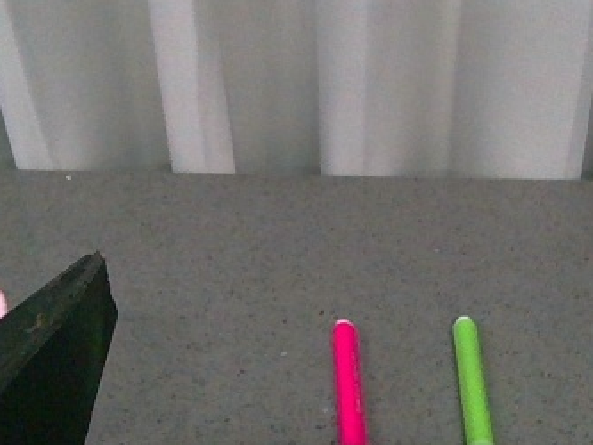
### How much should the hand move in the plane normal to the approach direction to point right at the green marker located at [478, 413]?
7.6 centimetres right, 28.6 centimetres down

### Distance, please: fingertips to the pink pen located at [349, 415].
about 34.8 centimetres

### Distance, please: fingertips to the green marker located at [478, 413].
about 35.5 centimetres

